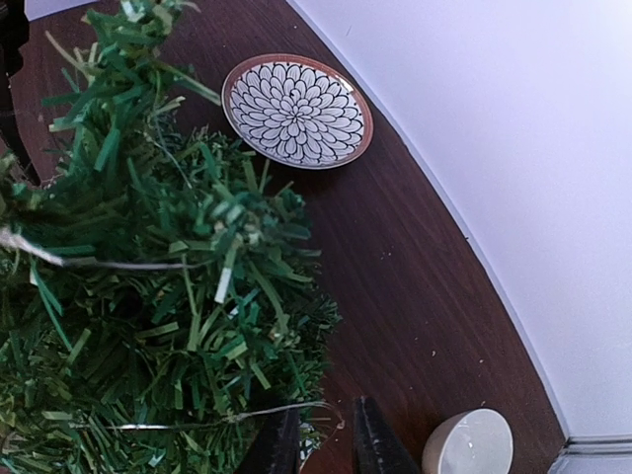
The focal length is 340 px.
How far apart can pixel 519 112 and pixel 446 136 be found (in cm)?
13.1

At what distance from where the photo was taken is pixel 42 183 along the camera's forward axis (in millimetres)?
283

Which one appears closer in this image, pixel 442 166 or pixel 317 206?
pixel 317 206

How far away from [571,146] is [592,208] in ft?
0.28

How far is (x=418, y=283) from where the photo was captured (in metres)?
0.41

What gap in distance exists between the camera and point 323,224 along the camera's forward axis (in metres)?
0.40

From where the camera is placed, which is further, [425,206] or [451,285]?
[425,206]

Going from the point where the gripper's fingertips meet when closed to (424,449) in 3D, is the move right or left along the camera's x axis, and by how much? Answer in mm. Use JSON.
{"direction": "right", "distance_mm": 113}

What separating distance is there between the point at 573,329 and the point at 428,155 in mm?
365

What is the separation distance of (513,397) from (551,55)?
466 millimetres

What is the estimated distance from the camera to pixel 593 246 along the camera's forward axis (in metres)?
0.34

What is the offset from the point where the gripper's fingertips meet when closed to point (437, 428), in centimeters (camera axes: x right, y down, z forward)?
(12.8, 16.0, 22.1)

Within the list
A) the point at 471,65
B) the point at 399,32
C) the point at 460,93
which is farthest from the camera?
the point at 399,32

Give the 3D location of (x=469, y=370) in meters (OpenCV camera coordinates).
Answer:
(0.196, 0.180, 0.389)

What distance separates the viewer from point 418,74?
0.47m

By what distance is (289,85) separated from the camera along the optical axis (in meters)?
0.46

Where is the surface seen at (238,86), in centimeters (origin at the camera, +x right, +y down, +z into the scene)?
(-10.9, -19.5, 40.4)

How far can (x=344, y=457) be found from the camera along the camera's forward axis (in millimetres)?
296

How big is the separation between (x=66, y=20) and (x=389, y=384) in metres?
0.75

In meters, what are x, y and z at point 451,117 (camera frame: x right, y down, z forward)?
(0.196, -0.176, 0.457)

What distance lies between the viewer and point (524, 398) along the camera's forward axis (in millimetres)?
404

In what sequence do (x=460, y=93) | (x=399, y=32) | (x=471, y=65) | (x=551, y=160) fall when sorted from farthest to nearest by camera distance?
(x=399, y=32) → (x=460, y=93) → (x=471, y=65) → (x=551, y=160)

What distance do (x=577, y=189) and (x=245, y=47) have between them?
528 millimetres

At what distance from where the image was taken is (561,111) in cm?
31.8

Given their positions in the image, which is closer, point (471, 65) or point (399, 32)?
point (471, 65)

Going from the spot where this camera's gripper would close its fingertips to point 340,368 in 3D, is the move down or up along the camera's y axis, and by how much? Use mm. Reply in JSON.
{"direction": "down", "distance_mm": 87}

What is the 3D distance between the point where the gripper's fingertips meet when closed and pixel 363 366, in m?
0.27
